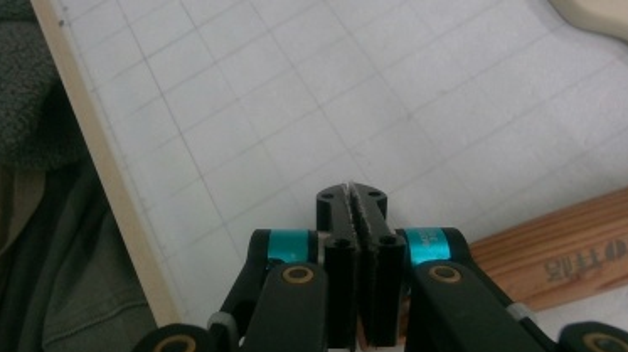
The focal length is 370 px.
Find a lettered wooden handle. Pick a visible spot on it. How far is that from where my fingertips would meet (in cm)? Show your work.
Where the fingertips would meet: at (339, 222), depth ≈ 11.2 cm
Lettered wooden handle: at (588, 248), depth ≈ 9.7 cm
Ahead = object depth - fingertip depth = 9.7 - 11.2 = -1.5 cm
Right of the fingertips ≈ 6.5 cm
Down from the fingertips ≈ 0.6 cm
Distance = √(ahead² + right² + down²) = √((-1.5)² + 6.5² + 0.6²) = 6.7 cm
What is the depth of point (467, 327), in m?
0.056
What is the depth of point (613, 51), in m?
0.116
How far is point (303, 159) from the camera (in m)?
0.124
